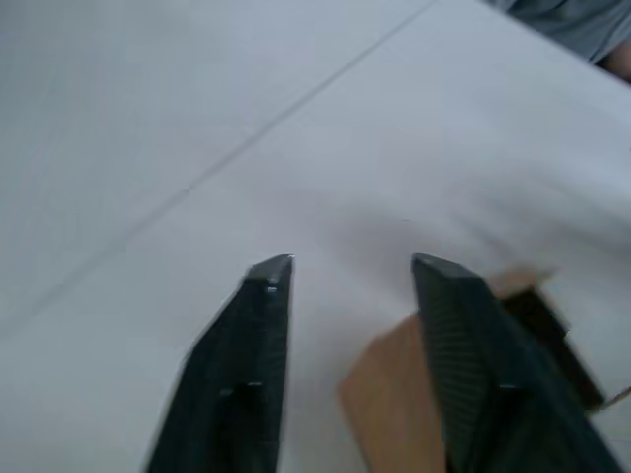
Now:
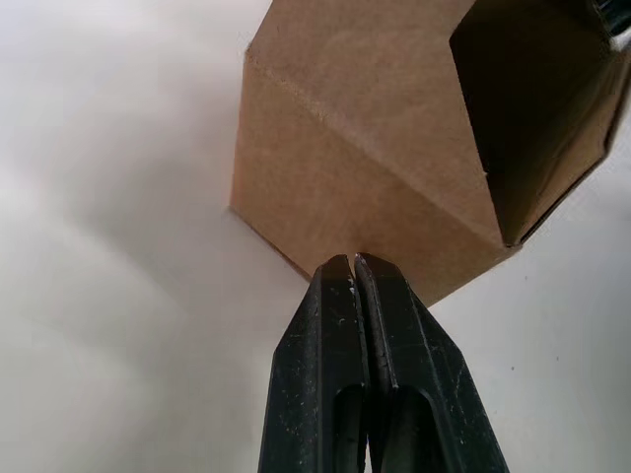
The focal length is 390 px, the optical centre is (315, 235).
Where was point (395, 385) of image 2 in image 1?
on the gripper
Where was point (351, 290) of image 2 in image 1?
on the gripper
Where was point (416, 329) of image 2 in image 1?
on the gripper
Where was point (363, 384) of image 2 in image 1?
on the gripper
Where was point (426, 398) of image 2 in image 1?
on the gripper
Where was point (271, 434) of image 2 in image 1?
on the gripper
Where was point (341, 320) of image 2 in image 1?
on the gripper
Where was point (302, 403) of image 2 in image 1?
on the gripper
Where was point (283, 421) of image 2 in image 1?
on the gripper
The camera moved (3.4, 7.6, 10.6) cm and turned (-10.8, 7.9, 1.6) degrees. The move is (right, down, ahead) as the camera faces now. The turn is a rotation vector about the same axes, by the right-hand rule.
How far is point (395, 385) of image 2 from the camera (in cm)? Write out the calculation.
Match in image 1: it moves with the camera, so can't triangulate
Depth: about 5.6 cm
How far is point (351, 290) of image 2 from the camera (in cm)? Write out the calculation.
Match in image 1: it moves with the camera, so can't triangulate
Depth: about 7.5 cm
